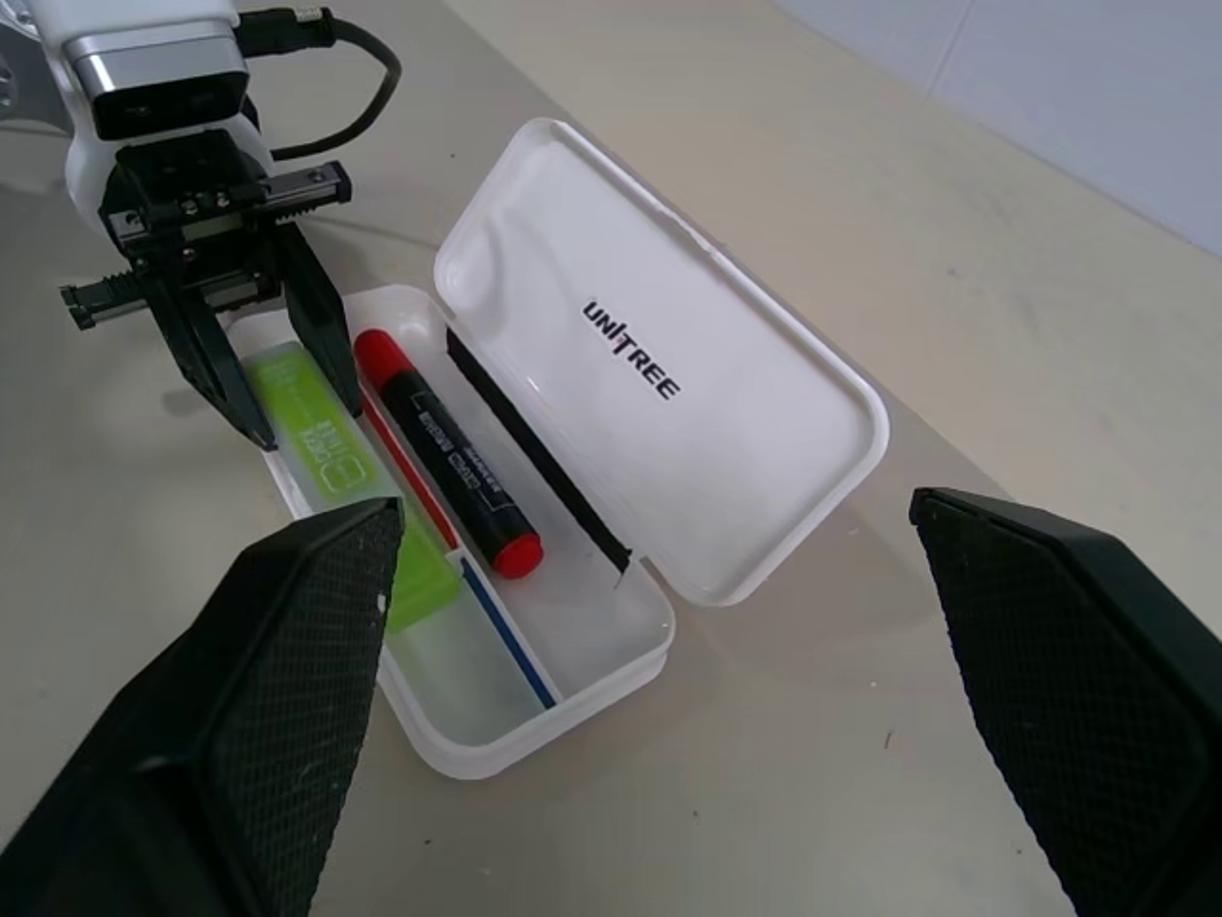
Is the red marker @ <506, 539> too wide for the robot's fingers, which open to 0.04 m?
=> no
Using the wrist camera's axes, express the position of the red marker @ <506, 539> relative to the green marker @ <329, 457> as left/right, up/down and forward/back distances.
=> right by 0.057 m / down by 0.025 m / back by 0.007 m
